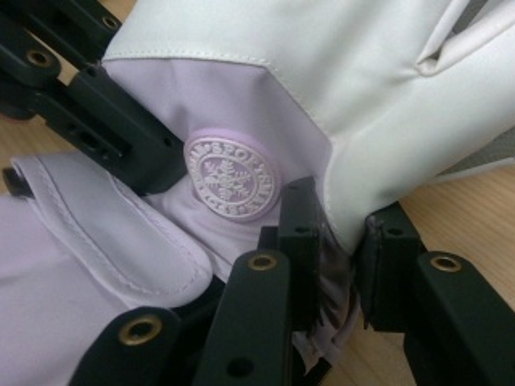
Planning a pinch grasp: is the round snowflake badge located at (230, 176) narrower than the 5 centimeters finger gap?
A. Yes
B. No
A
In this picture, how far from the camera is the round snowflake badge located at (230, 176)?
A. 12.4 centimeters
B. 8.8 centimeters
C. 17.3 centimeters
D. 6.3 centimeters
B
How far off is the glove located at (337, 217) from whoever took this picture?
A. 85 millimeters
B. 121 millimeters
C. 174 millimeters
A
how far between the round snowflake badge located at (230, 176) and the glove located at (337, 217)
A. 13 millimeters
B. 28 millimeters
B
